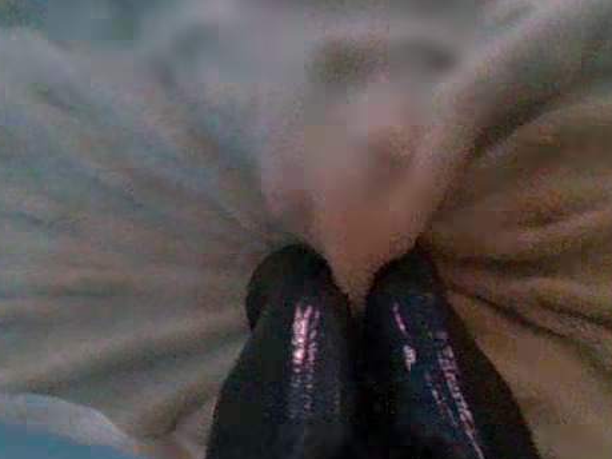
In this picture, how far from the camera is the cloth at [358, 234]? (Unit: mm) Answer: 78 mm
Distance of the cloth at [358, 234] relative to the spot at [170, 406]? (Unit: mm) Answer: 55 mm
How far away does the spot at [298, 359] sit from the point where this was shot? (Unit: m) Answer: 0.06 m
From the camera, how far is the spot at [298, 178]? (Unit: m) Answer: 0.09 m
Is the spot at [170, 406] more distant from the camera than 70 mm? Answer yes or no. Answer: Yes
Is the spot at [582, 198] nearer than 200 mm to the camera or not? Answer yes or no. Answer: Yes
